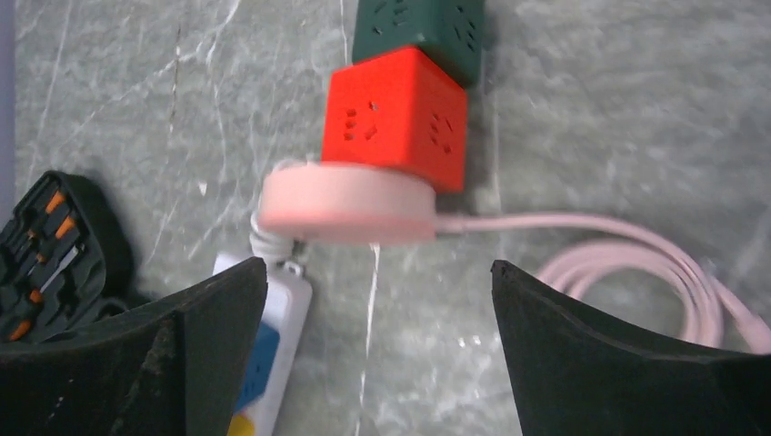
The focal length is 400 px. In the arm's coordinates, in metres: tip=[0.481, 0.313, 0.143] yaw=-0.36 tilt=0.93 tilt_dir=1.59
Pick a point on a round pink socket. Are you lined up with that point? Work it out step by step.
Round pink socket: pixel (341, 203)
Going straight down, the gripper lands at: (466, 239)
Error right in the picture ~ -0.031 m
Error up in the picture ~ 0.023 m
Picture right, in the arm's axes = (cos(yaw), sin(yaw)) = (cos(-0.36), sin(-0.36)) = (0.936, -0.352)
Picture up, in the arm's axes = (-sin(yaw), cos(yaw)) = (0.352, 0.936)
Move = error right * picture right + error up * picture up = -0.031 * (0.936, -0.352) + 0.023 * (0.352, 0.936) = (-0.021, 0.032) m
Target = tip + move = (0.481, 0.313) + (-0.021, 0.032) = (0.460, 0.345) m
Length of the move = sqrt((-0.021)**2 + 0.032**2) = 0.038 m
Lined up (within 0.02 m)? 0.038 >= 0.02, so no
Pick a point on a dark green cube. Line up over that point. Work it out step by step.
Dark green cube: pixel (435, 24)
Going straight down, the gripper lands at: (466, 239)
Error right in the picture ~ 0.003 m
Error up in the picture ~ 0.110 m
Picture right, in the arm's axes = (cos(yaw), sin(yaw)) = (cos(-0.36), sin(-0.36)) = (0.936, -0.352)
Picture up, in the arm's axes = (-sin(yaw), cos(yaw)) = (0.352, 0.936)
Move = error right * picture right + error up * picture up = 0.003 * (0.936, -0.352) + 0.110 * (0.352, 0.936) = (0.042, 0.102) m
Target = tip + move = (0.481, 0.313) + (0.042, 0.102) = (0.523, 0.415) m
Length of the move = sqrt(0.042**2 + 0.102**2) = 0.110 m
Lined up to begin with (within 0.02 m)? 0.110 >= 0.02, so no
